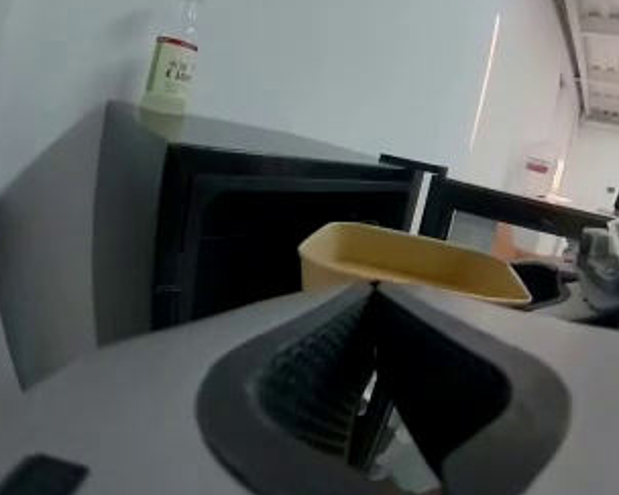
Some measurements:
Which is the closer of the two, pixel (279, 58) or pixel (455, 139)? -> pixel (279, 58)
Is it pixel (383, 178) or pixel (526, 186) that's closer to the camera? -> pixel (383, 178)
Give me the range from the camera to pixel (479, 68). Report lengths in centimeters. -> 111.0
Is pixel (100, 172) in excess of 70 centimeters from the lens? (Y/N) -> N
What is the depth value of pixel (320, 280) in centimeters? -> 21.7
